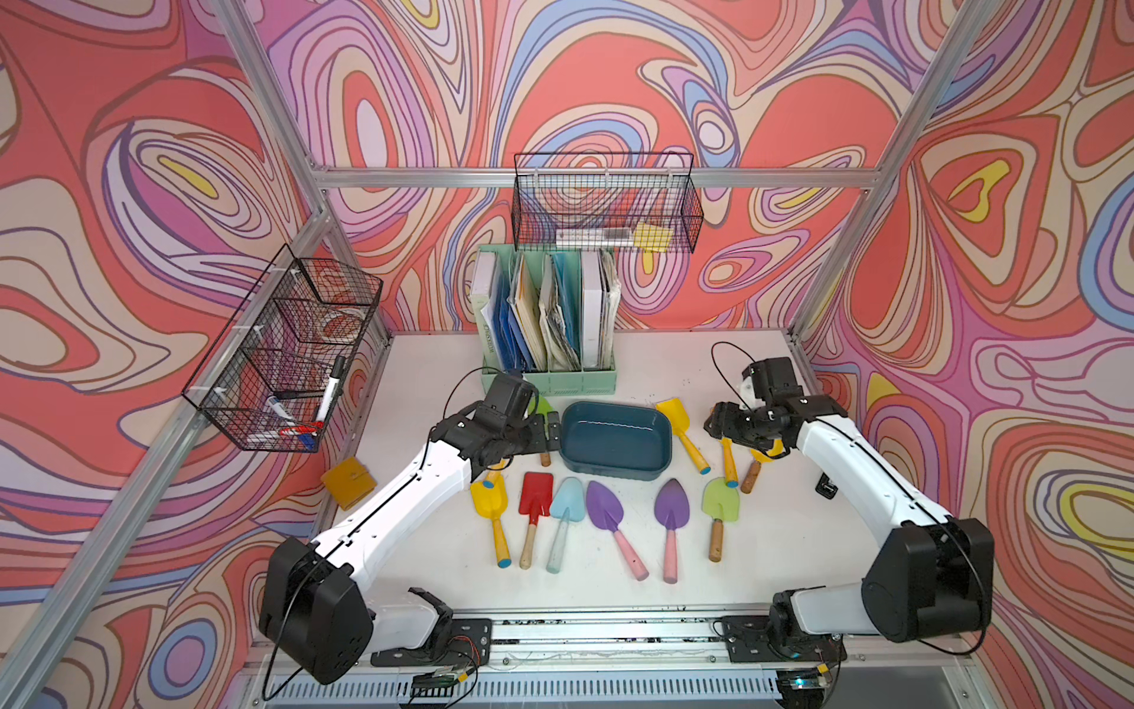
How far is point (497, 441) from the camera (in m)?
0.581
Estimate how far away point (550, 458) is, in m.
0.961
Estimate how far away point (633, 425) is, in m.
1.023
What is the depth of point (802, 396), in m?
0.624
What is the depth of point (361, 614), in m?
0.424
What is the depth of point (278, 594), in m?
0.413
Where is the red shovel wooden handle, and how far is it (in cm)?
(535, 488), 92.8 cm
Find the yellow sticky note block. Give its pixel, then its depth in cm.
(350, 481), 94.0 cm
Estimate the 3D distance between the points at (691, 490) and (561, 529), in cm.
29.1
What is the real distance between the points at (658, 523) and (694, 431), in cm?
24.8
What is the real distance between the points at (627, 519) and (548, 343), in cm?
43.2
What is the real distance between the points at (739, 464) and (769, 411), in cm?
37.8
